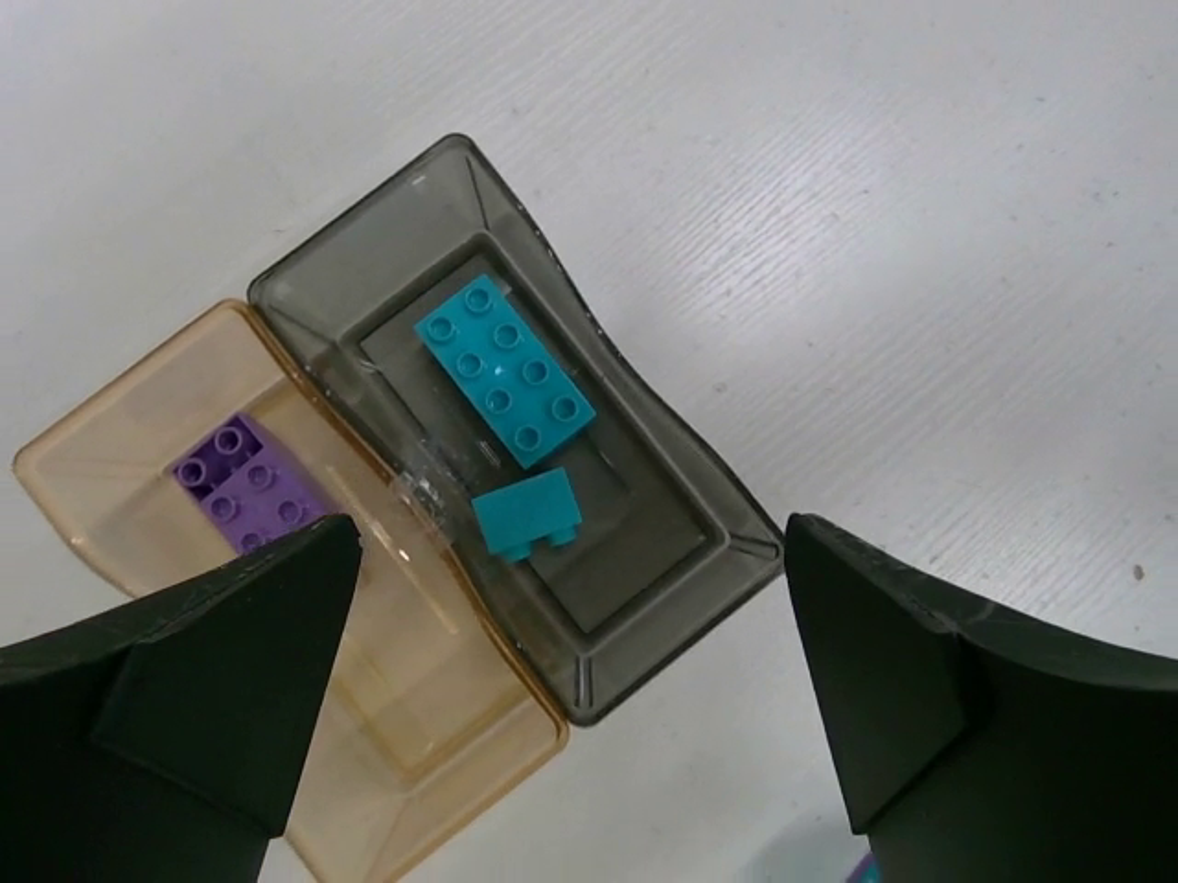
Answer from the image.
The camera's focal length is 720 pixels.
Operator: If this photo were rotated 180 degrees, would the purple lego near (247,486) end up right of centre?
Robot: Yes
Operator: Would a hand coming straight in from the left edge of the frame pass the purple lego near (247,486)'s horizontal position before reaching the teal lego near (488,350)'s?
Robot: Yes
